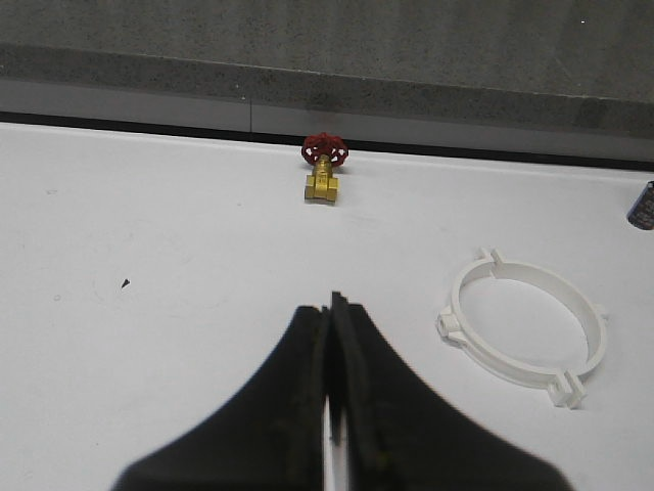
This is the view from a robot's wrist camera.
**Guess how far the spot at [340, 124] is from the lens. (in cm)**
Estimated at 58.9 centimetres.

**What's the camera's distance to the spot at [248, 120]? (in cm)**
I'd say 58.4 centimetres.

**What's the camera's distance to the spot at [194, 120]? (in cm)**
58.5 centimetres, roughly.

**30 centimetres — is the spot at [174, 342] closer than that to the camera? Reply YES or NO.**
NO.

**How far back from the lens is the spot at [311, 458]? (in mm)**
63 millimetres or so.

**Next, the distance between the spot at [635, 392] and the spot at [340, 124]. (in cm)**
Close to 38.7 centimetres.

